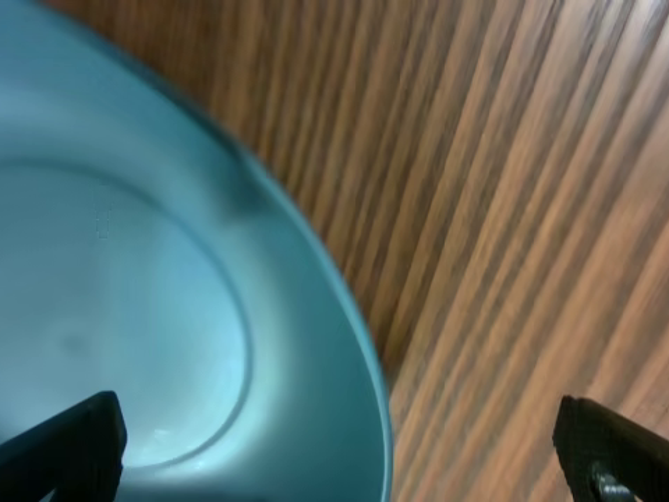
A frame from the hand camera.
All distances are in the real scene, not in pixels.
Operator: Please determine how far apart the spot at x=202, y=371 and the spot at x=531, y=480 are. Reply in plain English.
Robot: Just about 12.4 cm.
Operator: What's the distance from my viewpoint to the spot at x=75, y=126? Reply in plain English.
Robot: 12.6 cm.
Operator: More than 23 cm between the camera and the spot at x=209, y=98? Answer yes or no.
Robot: no
